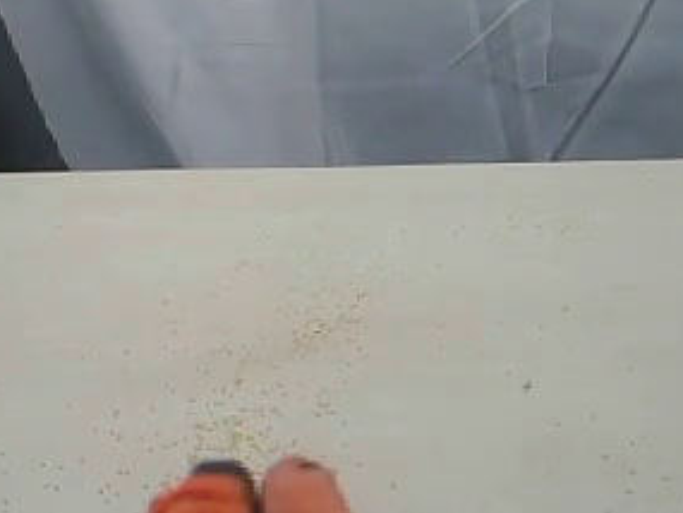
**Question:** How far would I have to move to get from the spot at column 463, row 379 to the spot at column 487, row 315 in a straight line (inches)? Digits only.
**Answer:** 2.1

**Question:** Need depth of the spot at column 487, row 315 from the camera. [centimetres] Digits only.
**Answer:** 52.3

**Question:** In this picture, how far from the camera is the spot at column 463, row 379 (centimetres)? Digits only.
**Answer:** 47.8

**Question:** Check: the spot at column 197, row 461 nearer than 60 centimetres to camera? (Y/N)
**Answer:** Y

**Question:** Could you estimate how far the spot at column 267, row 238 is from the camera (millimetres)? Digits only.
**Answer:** 592

